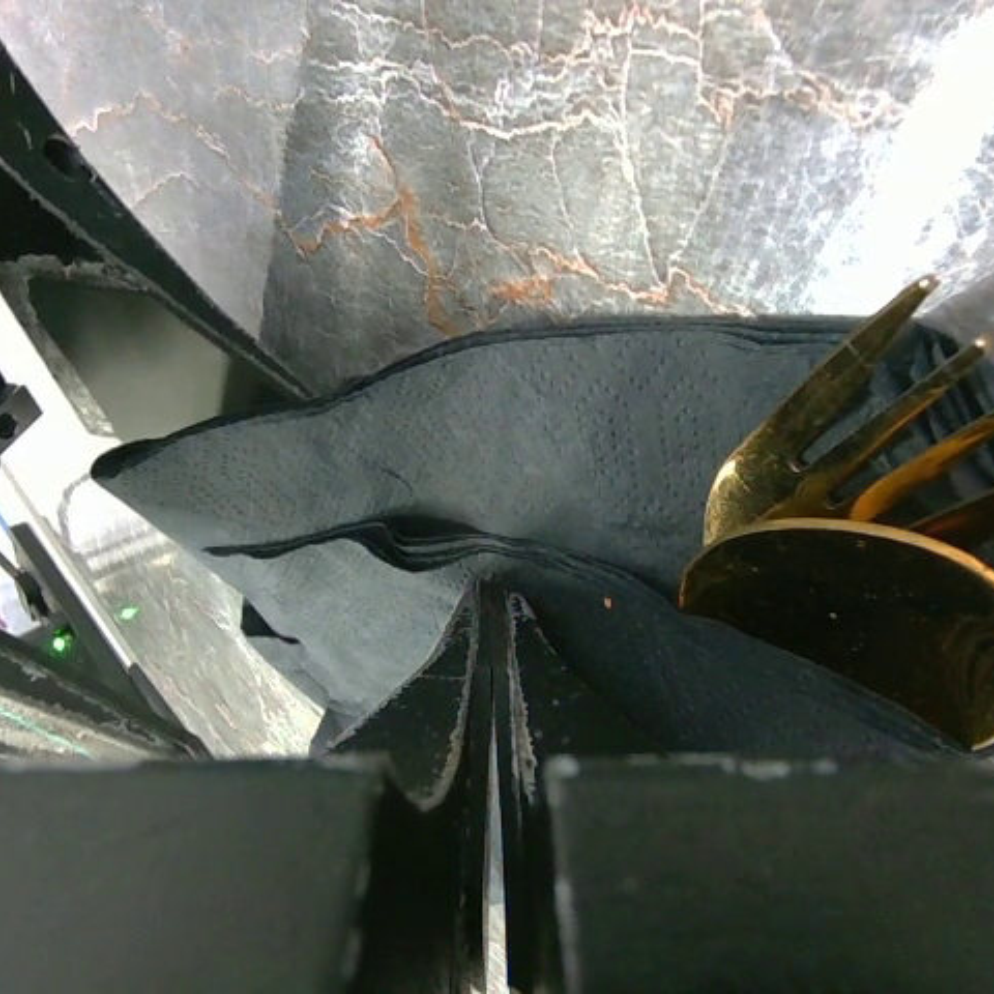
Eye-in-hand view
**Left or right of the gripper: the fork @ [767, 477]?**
right

